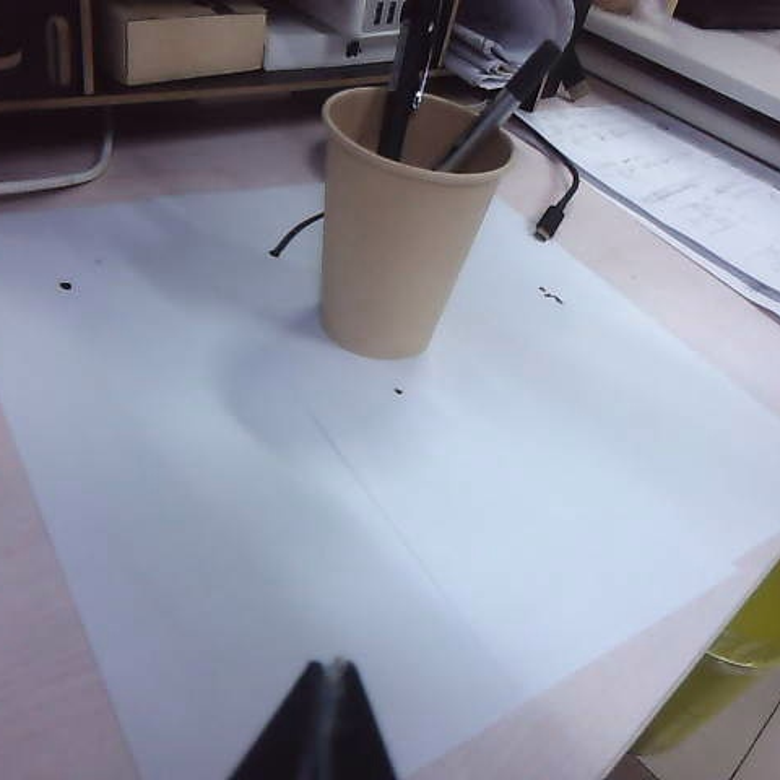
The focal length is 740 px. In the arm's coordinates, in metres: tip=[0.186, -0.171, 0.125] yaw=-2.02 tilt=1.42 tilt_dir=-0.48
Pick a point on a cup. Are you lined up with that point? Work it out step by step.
Cup: at (403, 221)
Going straight down, the gripper lands: below the picture
Gap right in the picture: about 0.010 m
Gap up in the picture: about 0.198 m
Picture right, in the arm's axes = (cos(yaw), sin(yaw)) = (cos(-2.02), sin(-2.02)) = (-0.434, -0.901)
Picture up, in the arm's axes = (-sin(yaw), cos(yaw)) = (0.901, -0.434)
Move = gap right * picture right + gap up * picture up = 0.010 * (-0.434, -0.901) + 0.198 * (0.901, -0.434) = (0.174, -0.095) m
Target = tip + move = (0.186, -0.171) + (0.174, -0.095) = (0.360, -0.266) m
Length of the move = sqrt(0.174^2 + (-0.095)^2) = 0.198 m
Lined up (within 0.02 m)? 0.198 >= 0.02, so no
